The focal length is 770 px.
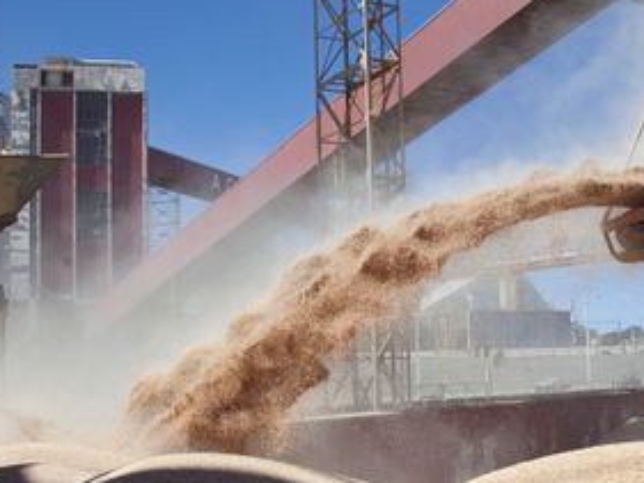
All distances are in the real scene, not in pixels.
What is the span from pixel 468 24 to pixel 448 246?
6369mm

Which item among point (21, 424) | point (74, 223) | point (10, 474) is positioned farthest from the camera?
point (74, 223)

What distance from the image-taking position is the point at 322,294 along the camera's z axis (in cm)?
582

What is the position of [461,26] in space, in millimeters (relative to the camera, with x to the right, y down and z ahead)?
(2053, -3119, 11229)

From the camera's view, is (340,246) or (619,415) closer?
(340,246)

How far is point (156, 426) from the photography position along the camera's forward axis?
248 inches

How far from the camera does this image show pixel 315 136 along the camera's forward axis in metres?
13.9

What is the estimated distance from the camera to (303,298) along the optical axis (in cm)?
586

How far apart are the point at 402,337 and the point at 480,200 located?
6158 mm

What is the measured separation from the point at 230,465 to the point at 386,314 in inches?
82.9

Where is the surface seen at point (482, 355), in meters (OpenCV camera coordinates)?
(5.11, 3.64, 23.77)

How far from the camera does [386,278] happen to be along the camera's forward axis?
5.76 metres

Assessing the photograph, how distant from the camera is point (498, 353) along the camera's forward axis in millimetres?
22882

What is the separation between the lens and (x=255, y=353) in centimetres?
587

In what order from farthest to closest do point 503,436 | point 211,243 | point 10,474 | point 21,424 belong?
point 211,243 > point 21,424 > point 503,436 > point 10,474

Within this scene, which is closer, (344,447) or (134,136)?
(344,447)

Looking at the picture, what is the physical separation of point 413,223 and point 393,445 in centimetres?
195

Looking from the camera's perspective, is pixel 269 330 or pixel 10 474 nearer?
pixel 10 474

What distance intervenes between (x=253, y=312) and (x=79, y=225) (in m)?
24.0

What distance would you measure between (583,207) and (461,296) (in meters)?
13.3

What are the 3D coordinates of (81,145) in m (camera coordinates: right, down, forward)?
(-8.81, -3.49, 29.39)

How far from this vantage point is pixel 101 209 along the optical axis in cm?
2886

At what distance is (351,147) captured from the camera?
12.8m
